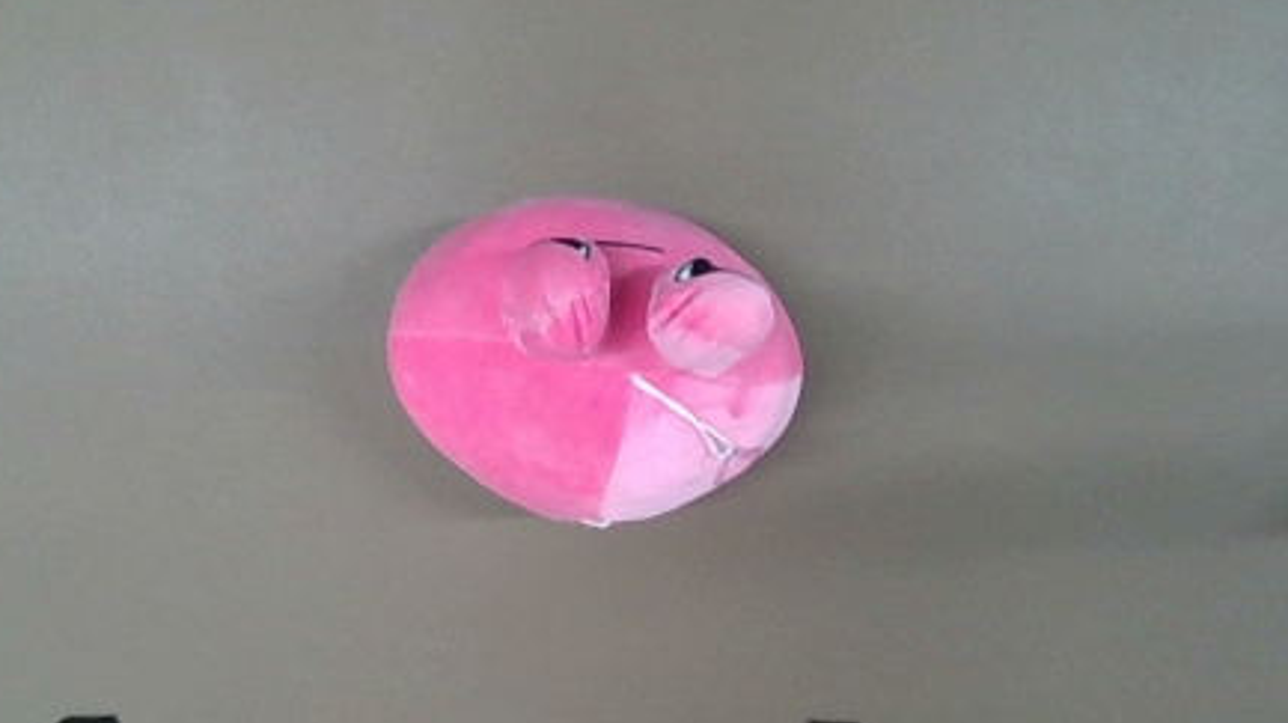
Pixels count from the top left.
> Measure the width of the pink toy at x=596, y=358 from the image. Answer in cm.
16.0 centimeters
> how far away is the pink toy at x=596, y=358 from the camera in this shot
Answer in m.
0.462 meters
